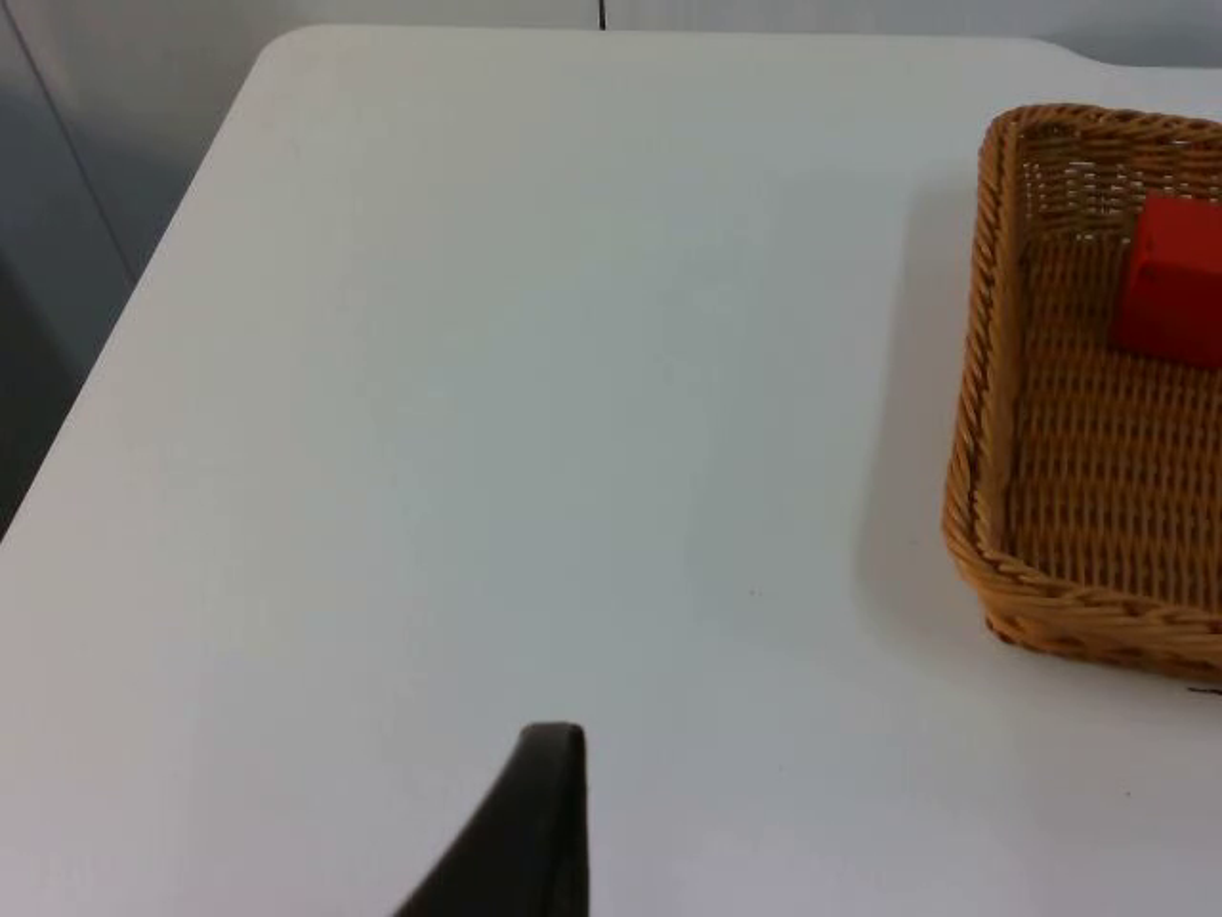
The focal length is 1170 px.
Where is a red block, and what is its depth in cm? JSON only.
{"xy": [1169, 316], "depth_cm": 49.9}
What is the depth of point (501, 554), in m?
0.485
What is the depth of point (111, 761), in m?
0.432
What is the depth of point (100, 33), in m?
0.777
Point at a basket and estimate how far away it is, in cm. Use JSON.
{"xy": [1083, 478], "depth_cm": 48.4}
